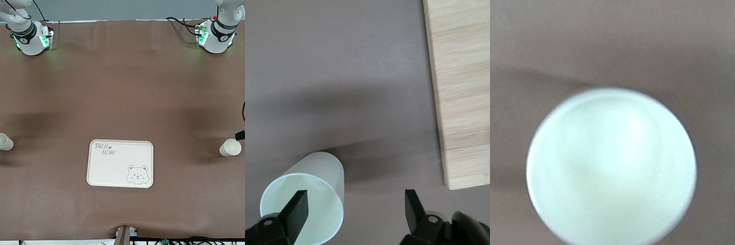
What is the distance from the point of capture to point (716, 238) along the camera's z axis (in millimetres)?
330

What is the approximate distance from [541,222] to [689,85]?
127mm

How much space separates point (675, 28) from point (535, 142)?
124 mm

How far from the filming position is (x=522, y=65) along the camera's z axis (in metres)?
0.29

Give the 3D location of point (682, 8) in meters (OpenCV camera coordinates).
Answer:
(0.041, -0.068, 0.295)

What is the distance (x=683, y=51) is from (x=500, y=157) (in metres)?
0.13

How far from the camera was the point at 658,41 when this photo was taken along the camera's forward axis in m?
0.30

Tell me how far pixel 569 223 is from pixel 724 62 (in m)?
0.14

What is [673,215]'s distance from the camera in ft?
0.77

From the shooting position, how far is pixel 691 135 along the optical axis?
0.31 metres

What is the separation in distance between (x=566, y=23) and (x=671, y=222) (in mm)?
131

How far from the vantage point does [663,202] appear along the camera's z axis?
0.811 feet

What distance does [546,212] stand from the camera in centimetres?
22.8

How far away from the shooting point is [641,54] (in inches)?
11.73

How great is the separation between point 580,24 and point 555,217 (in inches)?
4.66

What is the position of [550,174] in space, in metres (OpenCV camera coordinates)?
(-0.033, 0.027, 0.257)

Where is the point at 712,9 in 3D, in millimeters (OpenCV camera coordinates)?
(59, -67, 297)

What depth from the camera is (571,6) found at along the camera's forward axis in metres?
0.29
